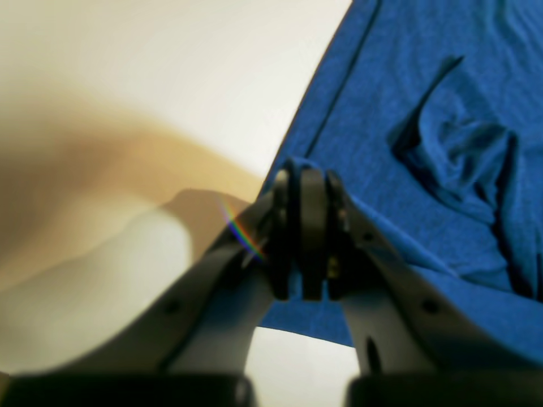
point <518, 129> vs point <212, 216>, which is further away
point <518, 129>
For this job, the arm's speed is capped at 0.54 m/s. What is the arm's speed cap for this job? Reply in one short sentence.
The arm's speed is capped at 0.54 m/s.
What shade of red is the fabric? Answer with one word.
Blue
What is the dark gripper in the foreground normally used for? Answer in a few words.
Grasping and holding things
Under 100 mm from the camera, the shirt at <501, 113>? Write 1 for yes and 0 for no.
0
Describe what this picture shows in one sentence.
A dark gripper reaches over a partly folded piece of blue fabric lying on a pale surface.
